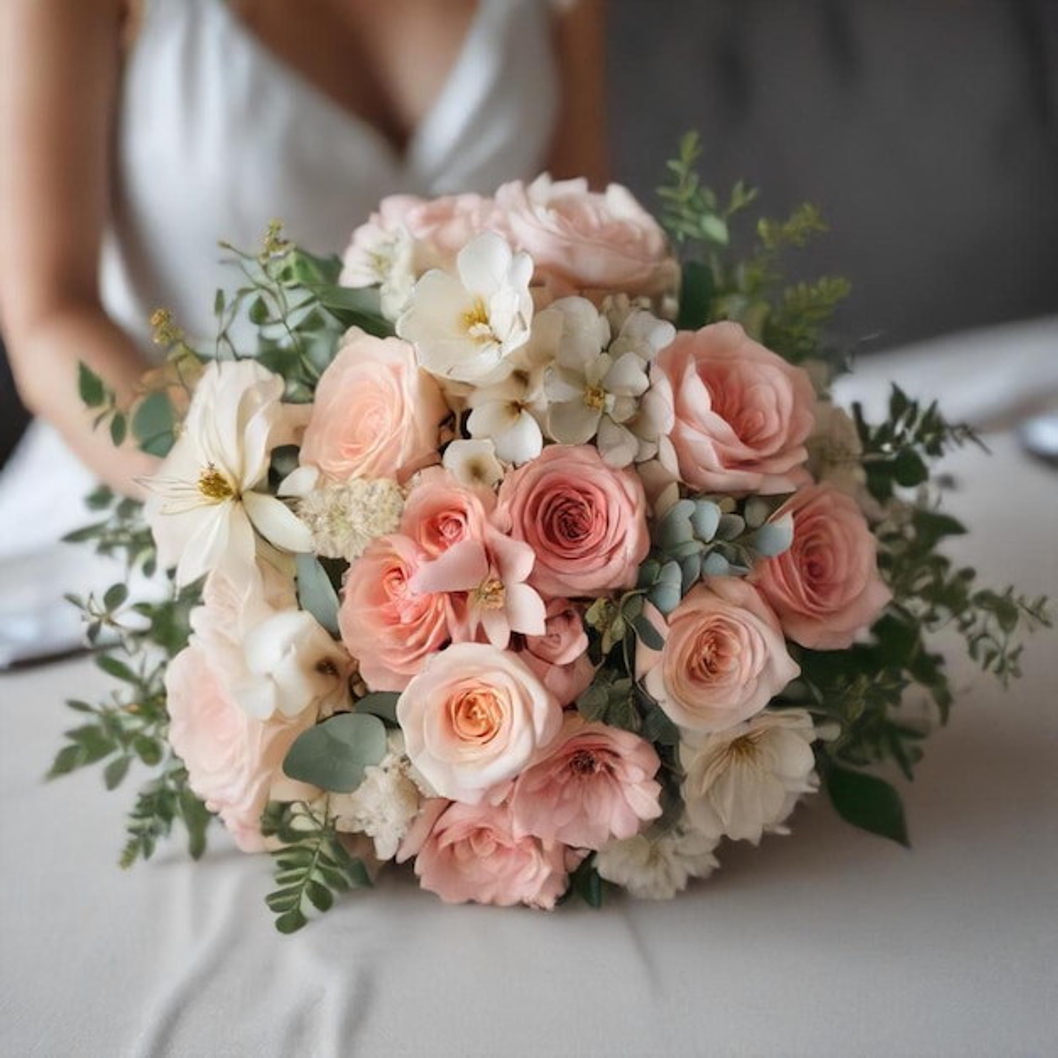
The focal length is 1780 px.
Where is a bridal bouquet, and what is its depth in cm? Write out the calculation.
Location: (526, 558)
Edges: (87, 605), (959, 524)
Size in the image = sqrt((959 - 87)**2 + (605 - 524)**2) = 876 px
Actual size ~ 33.0 cm
Distance = focal length * actual size / size in the image = 1780 * 33.0 / 876 = 67.1 cm
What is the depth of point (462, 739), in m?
0.63
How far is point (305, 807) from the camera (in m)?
0.70
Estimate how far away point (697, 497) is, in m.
0.66
